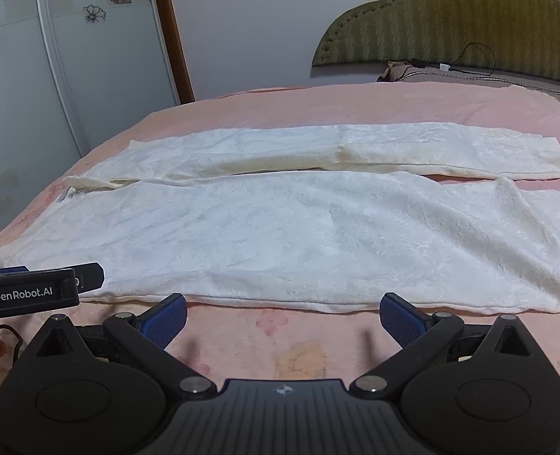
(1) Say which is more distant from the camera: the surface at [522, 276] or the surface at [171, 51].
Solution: surface at [171, 51]
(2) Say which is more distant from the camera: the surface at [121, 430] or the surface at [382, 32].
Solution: surface at [382, 32]
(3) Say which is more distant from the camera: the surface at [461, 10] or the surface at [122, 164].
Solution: surface at [461, 10]
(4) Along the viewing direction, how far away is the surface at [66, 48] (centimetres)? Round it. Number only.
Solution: 74
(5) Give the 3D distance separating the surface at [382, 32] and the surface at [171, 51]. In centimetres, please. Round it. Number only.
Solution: 112
